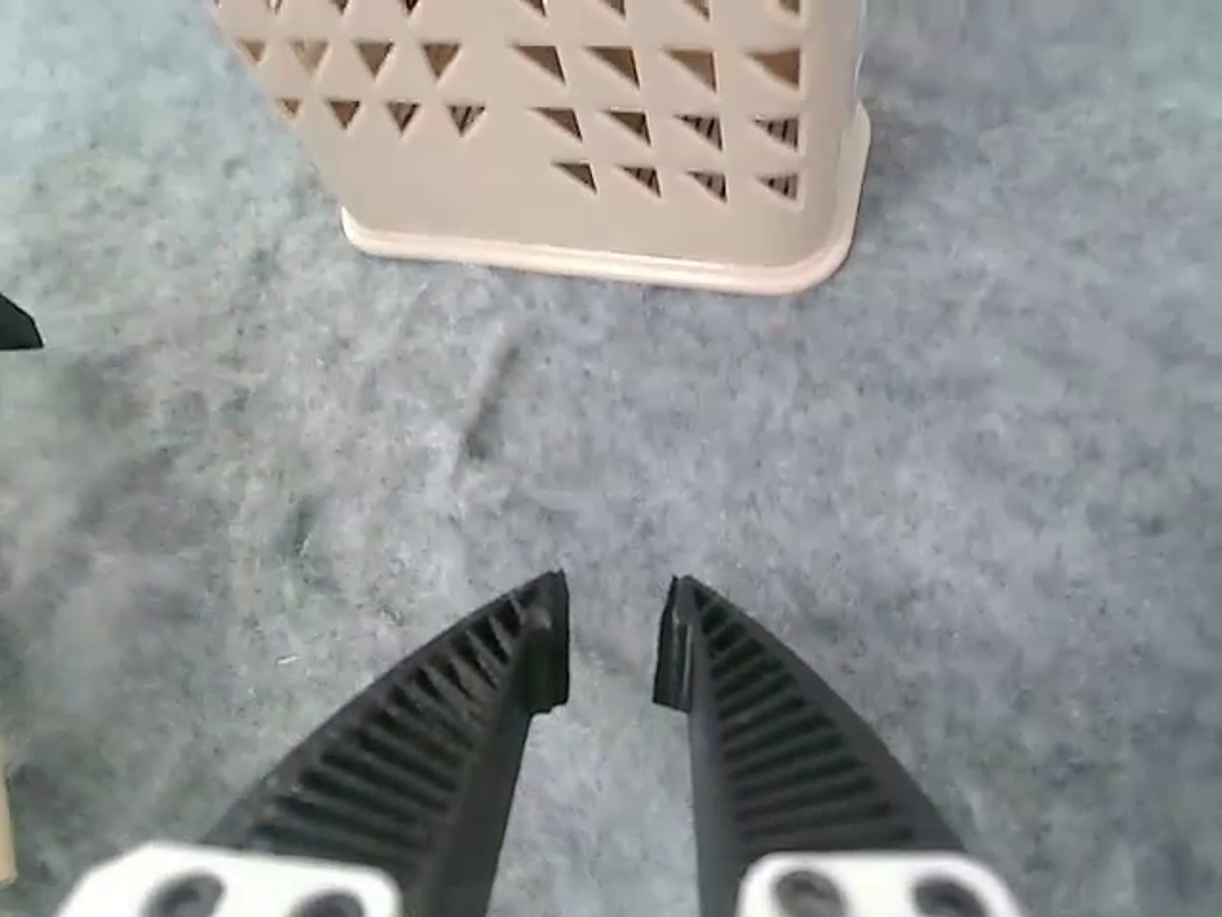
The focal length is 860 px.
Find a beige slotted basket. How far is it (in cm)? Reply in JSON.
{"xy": [659, 142], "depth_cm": 18.4}
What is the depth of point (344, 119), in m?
0.206
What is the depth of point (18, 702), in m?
0.197
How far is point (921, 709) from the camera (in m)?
0.165
